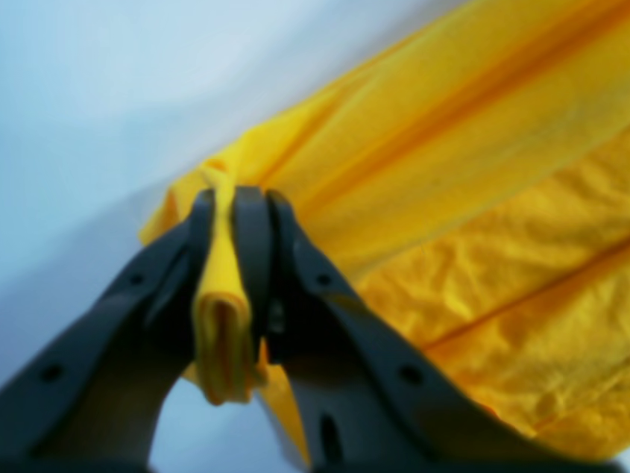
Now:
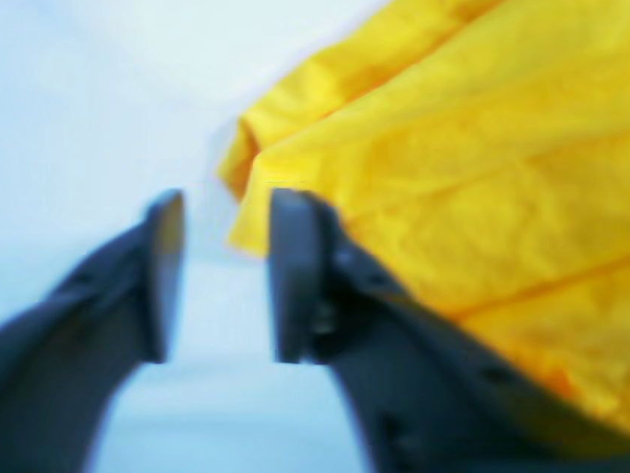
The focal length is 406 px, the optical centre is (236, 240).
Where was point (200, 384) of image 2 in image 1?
hidden
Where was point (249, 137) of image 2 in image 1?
moved
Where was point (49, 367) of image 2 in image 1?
on the gripper
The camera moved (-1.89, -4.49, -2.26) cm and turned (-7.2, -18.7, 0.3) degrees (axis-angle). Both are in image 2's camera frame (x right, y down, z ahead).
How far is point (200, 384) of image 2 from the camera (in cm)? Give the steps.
Match in image 1: hidden, so can't triangulate
Depth ≈ 27.9 cm
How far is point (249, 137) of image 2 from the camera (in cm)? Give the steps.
Match in image 1: it moved, so can't triangulate
Depth ≈ 18.4 cm
